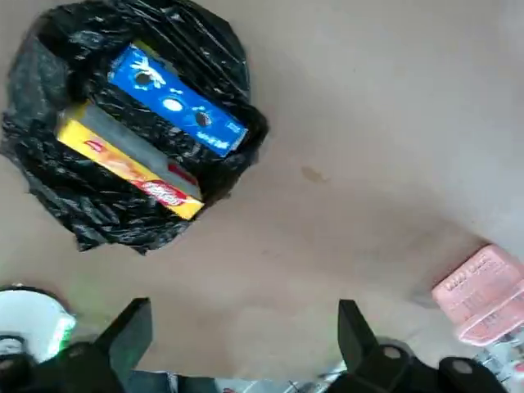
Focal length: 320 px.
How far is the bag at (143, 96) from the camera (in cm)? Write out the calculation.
Real span ≈ 35.3 cm
Edges: (29, 191), (229, 26)
Span in the image = √((229 - 29)² + (191 - 26)²) = 259 px
Depth = focal length × real span / span in the image = 320 × 35.3 / 259 = 43.6 cm
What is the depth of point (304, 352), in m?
1.01
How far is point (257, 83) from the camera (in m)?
0.48
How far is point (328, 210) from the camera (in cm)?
66.8
